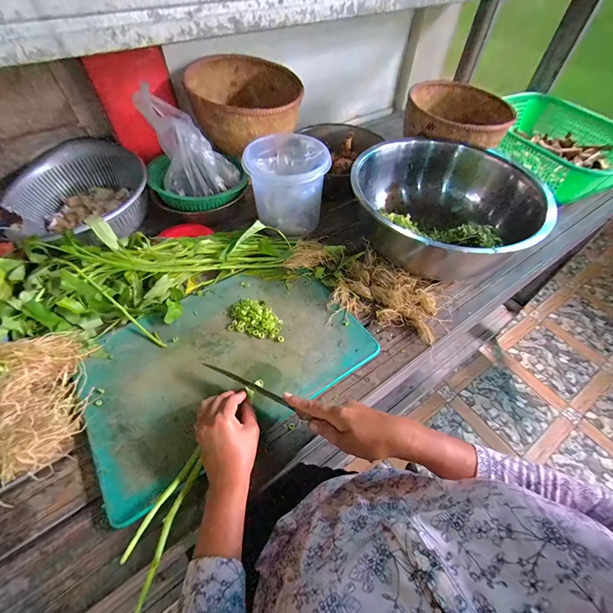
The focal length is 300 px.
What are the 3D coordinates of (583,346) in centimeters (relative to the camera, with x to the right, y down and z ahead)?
(147.5, 21.3, 159.8)

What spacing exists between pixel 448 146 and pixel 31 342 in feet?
2.795

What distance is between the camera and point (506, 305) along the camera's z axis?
1.398 metres

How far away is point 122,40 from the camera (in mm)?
230

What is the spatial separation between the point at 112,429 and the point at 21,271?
363 millimetres

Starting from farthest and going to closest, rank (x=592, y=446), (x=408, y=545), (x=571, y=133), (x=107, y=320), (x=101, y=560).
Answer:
(x=592, y=446) → (x=571, y=133) → (x=107, y=320) → (x=101, y=560) → (x=408, y=545)

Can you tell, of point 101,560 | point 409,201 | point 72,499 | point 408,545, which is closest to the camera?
point 408,545

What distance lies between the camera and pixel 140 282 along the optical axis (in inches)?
22.82

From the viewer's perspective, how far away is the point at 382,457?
13.60 inches

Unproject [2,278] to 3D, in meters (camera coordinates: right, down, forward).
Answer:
(-0.537, -0.050, 0.530)

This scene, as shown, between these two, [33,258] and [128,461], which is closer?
[128,461]

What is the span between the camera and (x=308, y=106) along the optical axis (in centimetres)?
108.2

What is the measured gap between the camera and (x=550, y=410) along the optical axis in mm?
1368

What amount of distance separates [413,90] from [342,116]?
0.360m

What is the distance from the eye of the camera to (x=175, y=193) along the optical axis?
2.079ft

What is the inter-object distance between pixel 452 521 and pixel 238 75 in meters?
0.971

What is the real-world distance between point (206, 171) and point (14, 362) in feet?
1.484

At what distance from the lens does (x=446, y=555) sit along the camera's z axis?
0.210 metres

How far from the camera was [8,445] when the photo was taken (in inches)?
13.85

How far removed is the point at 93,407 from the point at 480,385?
154.3 centimetres

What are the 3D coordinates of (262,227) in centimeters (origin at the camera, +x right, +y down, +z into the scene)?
(-9.0, -16.3, 61.7)

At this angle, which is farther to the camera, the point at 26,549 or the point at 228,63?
the point at 228,63

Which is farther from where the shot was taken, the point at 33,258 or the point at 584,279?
the point at 584,279
